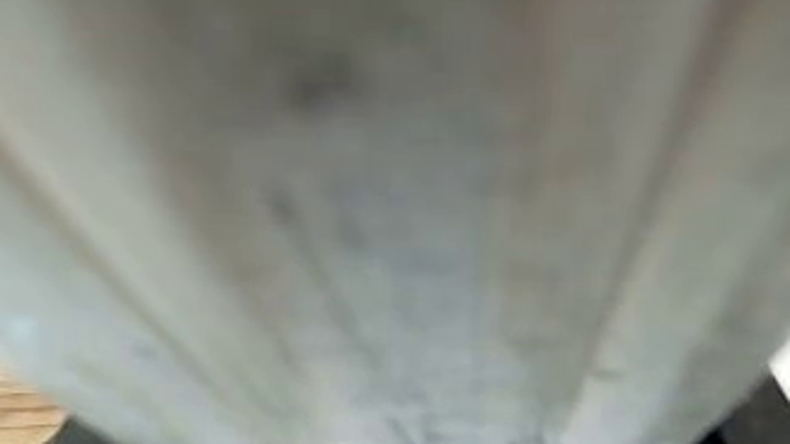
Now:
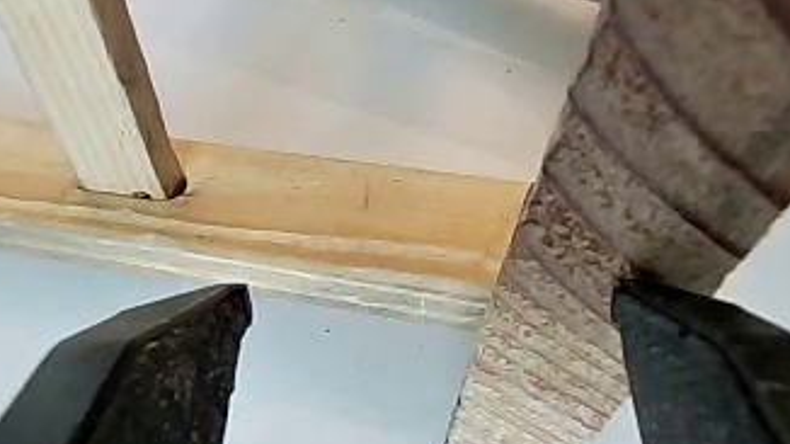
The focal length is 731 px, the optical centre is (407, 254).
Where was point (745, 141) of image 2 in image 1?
moved
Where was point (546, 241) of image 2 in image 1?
moved
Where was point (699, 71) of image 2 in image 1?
moved
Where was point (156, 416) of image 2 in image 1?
on the gripper
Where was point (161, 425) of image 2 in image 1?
on the gripper
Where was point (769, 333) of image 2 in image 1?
on the gripper
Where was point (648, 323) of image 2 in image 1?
on the gripper
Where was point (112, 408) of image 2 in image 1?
on the gripper
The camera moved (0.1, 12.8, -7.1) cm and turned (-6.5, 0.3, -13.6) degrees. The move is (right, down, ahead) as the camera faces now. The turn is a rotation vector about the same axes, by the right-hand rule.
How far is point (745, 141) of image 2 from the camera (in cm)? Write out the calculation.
In image 1: it moved, so can't triangulate
Depth by eye: about 7.3 cm
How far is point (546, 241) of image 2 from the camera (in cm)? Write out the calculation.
In image 1: it moved, so can't triangulate
Depth by eye: about 9.7 cm
